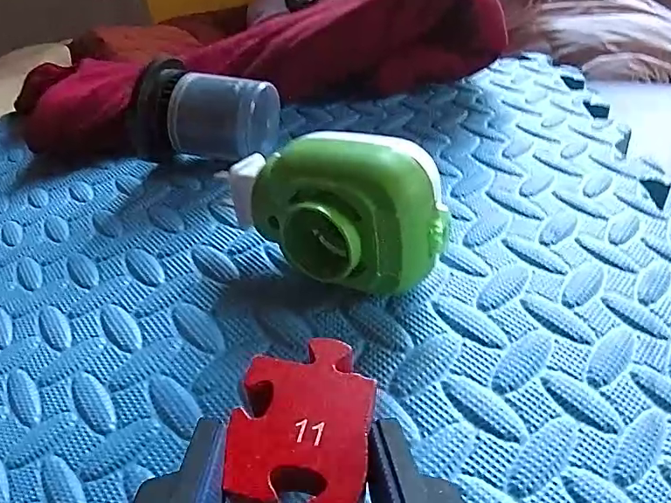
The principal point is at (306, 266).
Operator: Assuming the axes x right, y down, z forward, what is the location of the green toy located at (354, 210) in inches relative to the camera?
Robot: (0.7, -1.0, 6.4)
